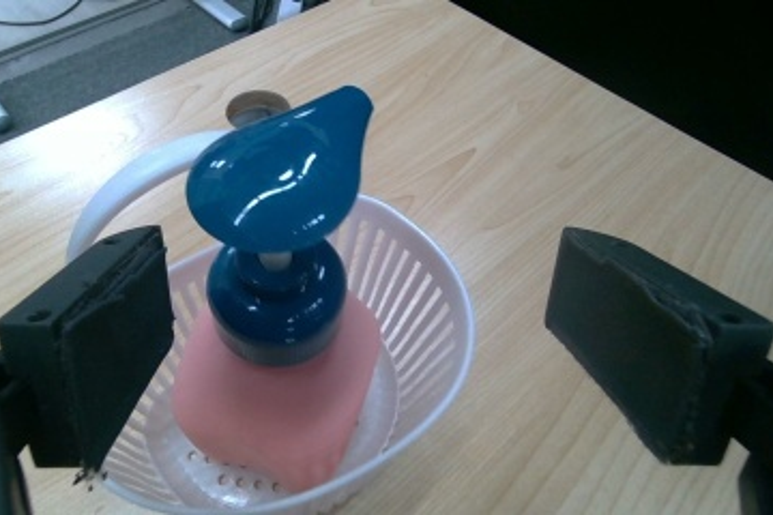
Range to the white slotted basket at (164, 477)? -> 20.1 cm
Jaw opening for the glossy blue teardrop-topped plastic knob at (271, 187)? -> 3.6 cm
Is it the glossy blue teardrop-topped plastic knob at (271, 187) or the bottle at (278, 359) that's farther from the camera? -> the bottle
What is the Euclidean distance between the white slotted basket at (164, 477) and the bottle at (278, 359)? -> 12.1 cm
